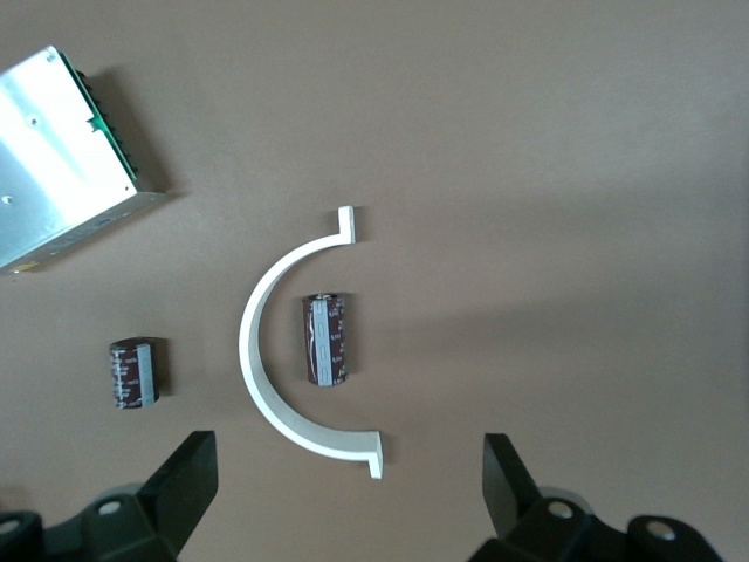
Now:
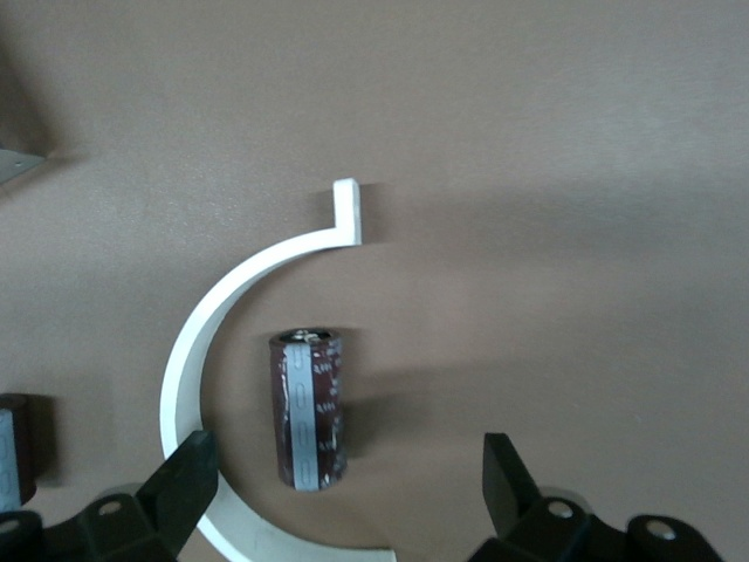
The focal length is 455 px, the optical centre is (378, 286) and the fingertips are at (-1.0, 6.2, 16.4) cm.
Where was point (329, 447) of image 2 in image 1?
[338, 360]
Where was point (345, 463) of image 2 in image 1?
[348, 372]
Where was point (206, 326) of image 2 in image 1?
[263, 295]
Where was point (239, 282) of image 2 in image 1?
[282, 268]
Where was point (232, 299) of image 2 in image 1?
[278, 277]
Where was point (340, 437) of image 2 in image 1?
[345, 354]
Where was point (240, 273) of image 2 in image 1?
[282, 263]
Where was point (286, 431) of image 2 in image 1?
[312, 351]
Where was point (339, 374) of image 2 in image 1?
[343, 317]
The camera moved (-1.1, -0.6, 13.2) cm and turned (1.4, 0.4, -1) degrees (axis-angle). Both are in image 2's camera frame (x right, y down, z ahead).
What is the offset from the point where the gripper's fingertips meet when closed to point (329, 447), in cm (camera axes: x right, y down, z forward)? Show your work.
Match in image 1: (338, 360)
Lens distortion: small
Without the rotation = (338, 360) rotated by (-1.4, -0.4, 1) degrees = (333, 371)
Disparity in y = 371 - 447 = -76 px
Pixels from centre = 371 - 286 = 85 px
Depth = (focal length * move down - pixels from centre * move ahead) / disparity = (455 * (-0.6) - 85 * 13.2) / (-76) = (-273 - 1122) / (-76) = -1395 / (-76) = 18.4 cm
Right of the camera = (x - centre x) * depth / focal length = (329 - 378) * 18.4 / 455 = -2.0 cm
Down from the camera = (y - centre y) * depth / focal length = (447 - 286) * 18.4 / 455 = 6.5 cm
From the fingertips = (right, down, depth) - fingertips = (-2.0, 6.5, 18.4) - (-1.0, 6.2, 16.4) = (-1.0, 0.3, 2.0) cm
Would closing now pinch that exact spot? no
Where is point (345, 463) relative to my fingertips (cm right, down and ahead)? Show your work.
Match in image 1: (348, 372)
Lens distortion: small
Without the rotation = (348, 372) rotated by (-1.4, -0.4, 1) degrees = (343, 383)
Disparity in y = 383 - 463 = -80 px
Pixels from centre = 383 - 286 = 97 px
Depth = (focal length * move down - pixels from centre * move ahead) / disparity = (455 * (-0.6) - 97 * 13.2) / (-80) = (-273 - 1280.4) / (-80) = -1553.4 / (-80) = 19.4 cm
Right of the camera = (x - centre x) * depth / focal length = (345 - 378) * 19.4 / 455 = -1.4 cm
Down from the camera = (y - centre y) * depth / focal length = (463 - 286) * 19.4 / 455 = 7.5 cm
From the fingertips = (right, down, depth) - fingertips = (-1.4, 7.5, 19.4) - (-1.0, 6.2, 16.4) = (-0.4, 1.3, 3.0) cm
Would closing now pinch that exact spot? no
